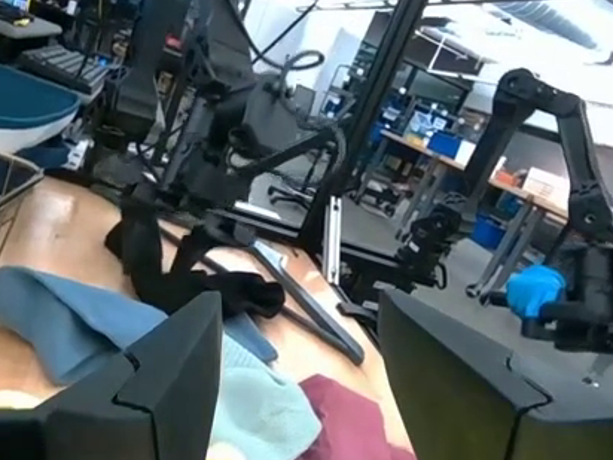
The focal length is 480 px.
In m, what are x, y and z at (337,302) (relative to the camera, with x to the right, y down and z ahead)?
(0.040, 0.101, 0.680)

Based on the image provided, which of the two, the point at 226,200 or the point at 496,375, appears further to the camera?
the point at 226,200

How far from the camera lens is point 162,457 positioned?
0.200ft

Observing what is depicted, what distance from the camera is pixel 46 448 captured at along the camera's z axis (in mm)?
34

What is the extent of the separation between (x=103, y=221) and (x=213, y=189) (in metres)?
0.220

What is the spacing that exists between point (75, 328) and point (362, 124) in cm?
56.9

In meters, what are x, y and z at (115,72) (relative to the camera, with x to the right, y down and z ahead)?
(-0.270, -0.222, 0.648)

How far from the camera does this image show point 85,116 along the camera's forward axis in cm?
67.4

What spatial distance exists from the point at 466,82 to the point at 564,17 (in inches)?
40.60

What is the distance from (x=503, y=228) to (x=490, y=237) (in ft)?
0.465

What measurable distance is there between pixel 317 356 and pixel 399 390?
430 millimetres

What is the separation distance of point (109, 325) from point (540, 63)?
5709 millimetres

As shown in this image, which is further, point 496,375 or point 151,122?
point 151,122

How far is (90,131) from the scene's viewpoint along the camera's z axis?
2.234 ft

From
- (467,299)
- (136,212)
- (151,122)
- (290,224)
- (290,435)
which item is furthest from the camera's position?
(467,299)

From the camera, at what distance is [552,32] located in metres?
5.047

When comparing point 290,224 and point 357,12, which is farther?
point 357,12

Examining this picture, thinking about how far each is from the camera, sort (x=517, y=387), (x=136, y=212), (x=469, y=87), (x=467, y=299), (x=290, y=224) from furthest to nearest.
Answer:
1. (x=469, y=87)
2. (x=467, y=299)
3. (x=290, y=224)
4. (x=136, y=212)
5. (x=517, y=387)

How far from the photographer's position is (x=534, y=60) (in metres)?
5.154

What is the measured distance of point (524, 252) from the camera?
177.16 inches

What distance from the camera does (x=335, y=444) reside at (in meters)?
0.336

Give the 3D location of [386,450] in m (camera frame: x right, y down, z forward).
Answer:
(0.056, 0.160, 0.359)

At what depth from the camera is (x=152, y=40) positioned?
2.098 ft
